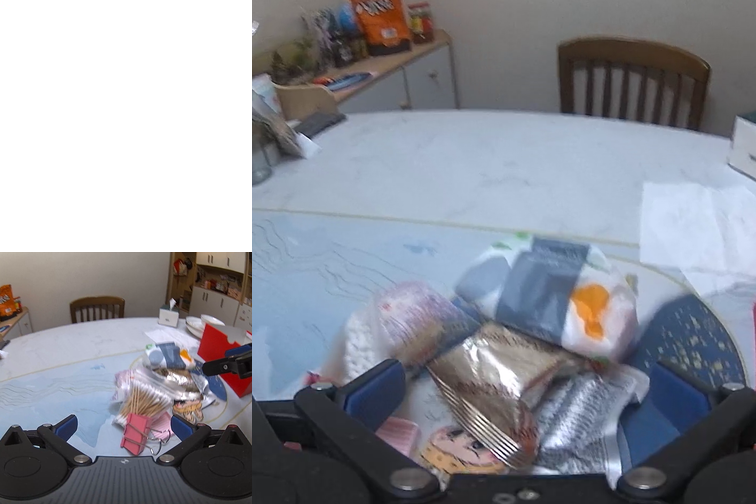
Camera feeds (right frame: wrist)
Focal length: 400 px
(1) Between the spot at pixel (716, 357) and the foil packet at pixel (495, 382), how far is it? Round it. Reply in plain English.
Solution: 17 cm
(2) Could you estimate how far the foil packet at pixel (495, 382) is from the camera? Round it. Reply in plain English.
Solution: Close to 22 cm.
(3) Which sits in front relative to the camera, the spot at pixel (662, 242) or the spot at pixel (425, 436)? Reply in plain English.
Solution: It's the spot at pixel (425, 436).
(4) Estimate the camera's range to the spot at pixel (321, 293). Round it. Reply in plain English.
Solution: Its depth is about 35 cm.
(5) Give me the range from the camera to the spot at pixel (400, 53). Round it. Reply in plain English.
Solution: Its depth is about 102 cm.
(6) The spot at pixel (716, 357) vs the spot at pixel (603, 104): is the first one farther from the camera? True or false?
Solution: false
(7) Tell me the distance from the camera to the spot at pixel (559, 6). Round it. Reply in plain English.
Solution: The depth is 101 cm.
